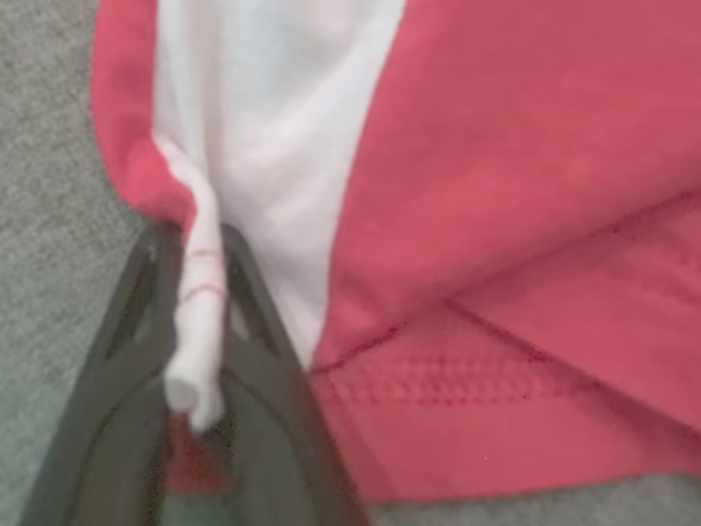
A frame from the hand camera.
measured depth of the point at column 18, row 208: 3.3 in
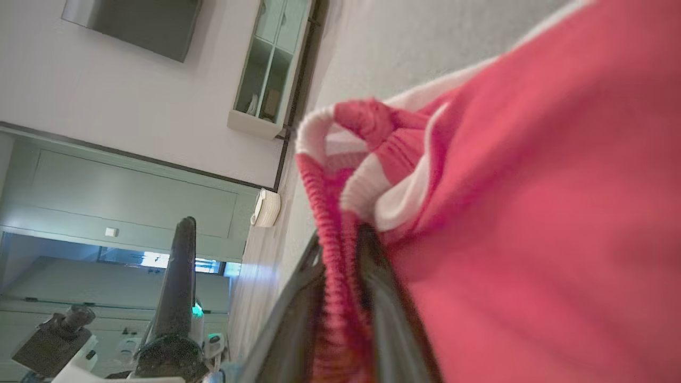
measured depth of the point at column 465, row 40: 5.8 in
